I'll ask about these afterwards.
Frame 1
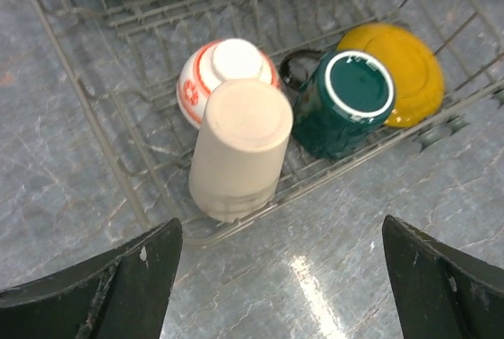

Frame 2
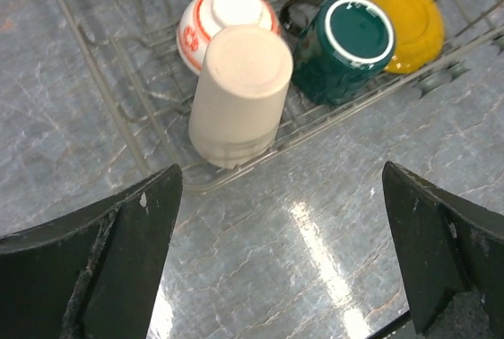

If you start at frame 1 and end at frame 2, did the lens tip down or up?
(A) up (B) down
(B) down

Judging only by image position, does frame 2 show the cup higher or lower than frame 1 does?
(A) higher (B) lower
(A) higher

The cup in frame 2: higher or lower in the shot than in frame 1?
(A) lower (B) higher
(B) higher

